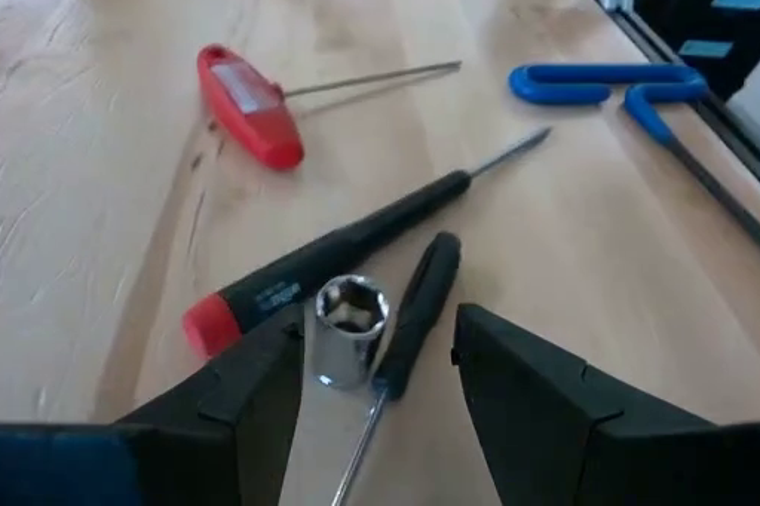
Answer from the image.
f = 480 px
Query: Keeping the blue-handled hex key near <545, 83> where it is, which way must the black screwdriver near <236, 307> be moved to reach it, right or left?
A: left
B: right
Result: B
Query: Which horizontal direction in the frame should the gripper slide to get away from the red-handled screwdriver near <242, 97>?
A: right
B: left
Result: A
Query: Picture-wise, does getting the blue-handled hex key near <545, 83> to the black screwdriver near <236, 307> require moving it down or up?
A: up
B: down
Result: B
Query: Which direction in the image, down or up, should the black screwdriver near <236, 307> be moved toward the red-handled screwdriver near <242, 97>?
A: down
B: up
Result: B
